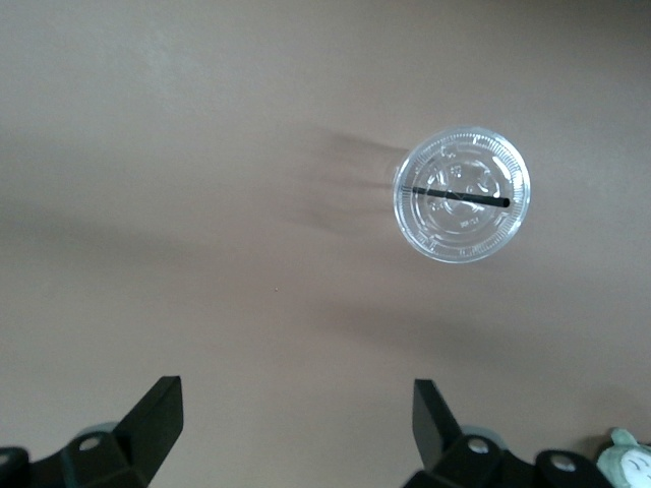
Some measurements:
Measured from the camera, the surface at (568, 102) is 397 millimetres away.
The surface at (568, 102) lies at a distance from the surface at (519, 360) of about 292 millimetres.
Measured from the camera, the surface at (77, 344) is 461 millimetres away.
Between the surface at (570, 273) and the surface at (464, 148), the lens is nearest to the surface at (464, 148).
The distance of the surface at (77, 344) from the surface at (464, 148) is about 471 millimetres.
